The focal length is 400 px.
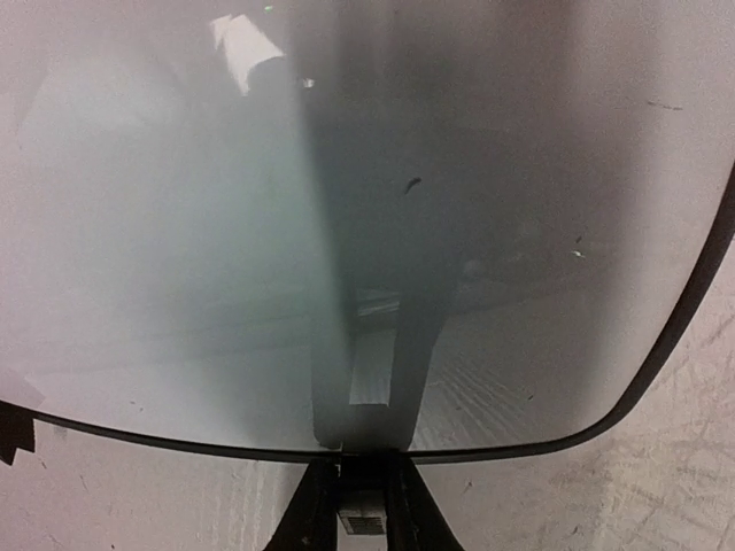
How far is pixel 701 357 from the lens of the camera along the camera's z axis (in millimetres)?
100

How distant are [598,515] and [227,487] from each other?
0.13 metres

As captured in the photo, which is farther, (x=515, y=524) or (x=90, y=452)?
(x=90, y=452)

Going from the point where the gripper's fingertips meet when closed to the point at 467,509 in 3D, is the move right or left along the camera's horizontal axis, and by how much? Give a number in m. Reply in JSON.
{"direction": "right", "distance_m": 0.032}

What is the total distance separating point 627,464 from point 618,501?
0.042 feet

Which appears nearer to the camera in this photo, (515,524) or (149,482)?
(515,524)

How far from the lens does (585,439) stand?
0.343 ft

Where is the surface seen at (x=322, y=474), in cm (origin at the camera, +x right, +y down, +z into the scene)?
(-0.8, 4.5, 8.2)

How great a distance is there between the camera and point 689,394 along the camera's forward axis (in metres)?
0.10

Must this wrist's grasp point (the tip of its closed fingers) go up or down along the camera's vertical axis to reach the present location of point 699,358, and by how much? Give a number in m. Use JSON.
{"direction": "up", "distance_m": 0.023}

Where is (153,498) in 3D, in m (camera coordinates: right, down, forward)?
(-0.083, 0.090, 0.128)

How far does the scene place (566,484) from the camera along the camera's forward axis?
0.10 m

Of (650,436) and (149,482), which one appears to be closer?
(650,436)

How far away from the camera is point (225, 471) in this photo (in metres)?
0.13

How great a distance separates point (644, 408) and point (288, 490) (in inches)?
4.83

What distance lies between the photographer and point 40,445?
14.8cm

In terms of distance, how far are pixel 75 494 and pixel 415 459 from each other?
16.3 cm

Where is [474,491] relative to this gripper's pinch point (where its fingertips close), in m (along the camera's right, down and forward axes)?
(0.034, 0.016, 0.014)

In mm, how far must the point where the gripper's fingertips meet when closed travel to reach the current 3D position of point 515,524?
55

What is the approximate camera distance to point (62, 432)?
5.77 inches

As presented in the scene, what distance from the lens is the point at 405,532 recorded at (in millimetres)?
64

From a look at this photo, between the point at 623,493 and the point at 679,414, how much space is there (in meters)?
0.03

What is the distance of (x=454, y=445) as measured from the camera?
0.11 meters

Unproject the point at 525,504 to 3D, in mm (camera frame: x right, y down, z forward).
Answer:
(52, 72, 103)
